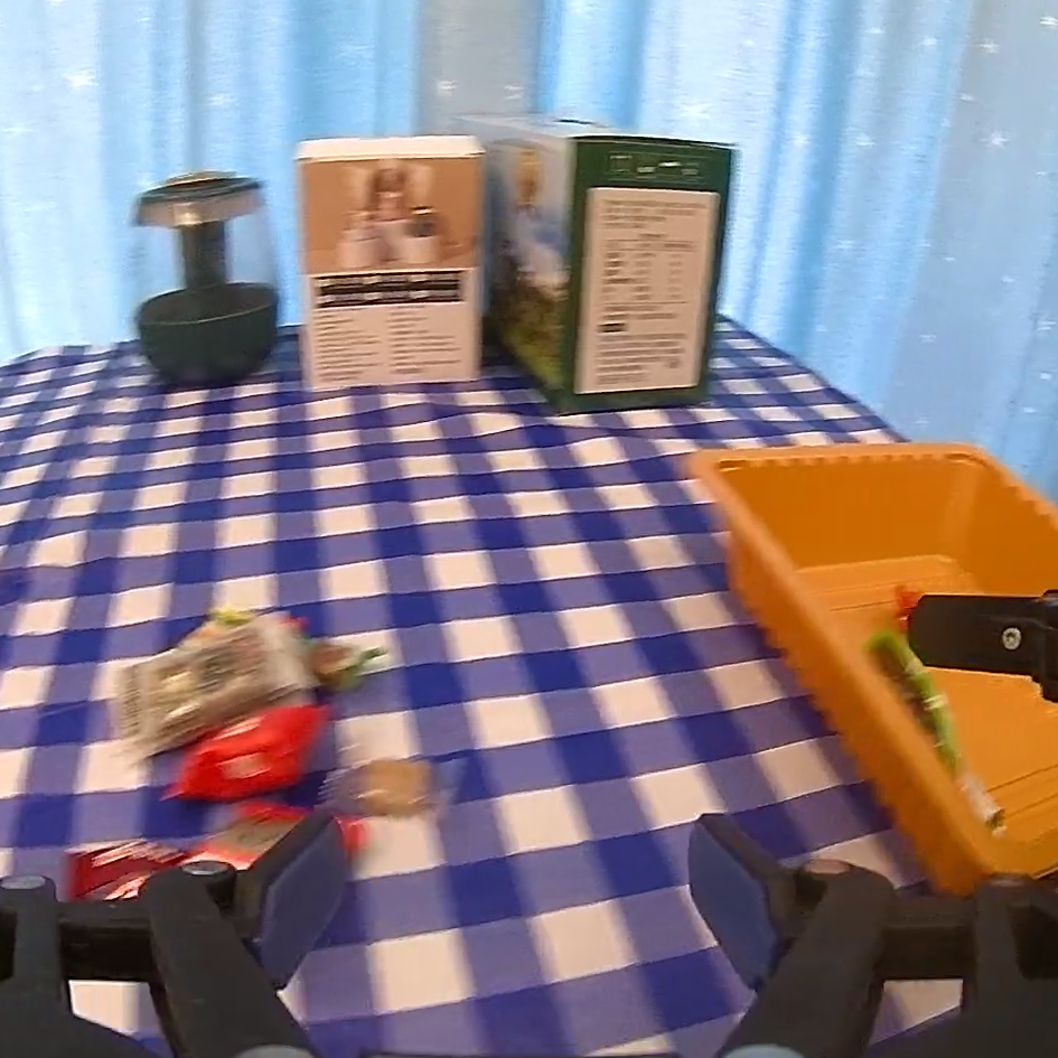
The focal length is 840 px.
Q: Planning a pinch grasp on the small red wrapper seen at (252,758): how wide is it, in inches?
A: Best guess: 1.1 in.
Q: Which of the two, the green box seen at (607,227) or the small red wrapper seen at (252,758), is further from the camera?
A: The green box sits farther back.
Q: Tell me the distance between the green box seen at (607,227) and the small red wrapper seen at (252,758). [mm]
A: Straight line: 419 mm.
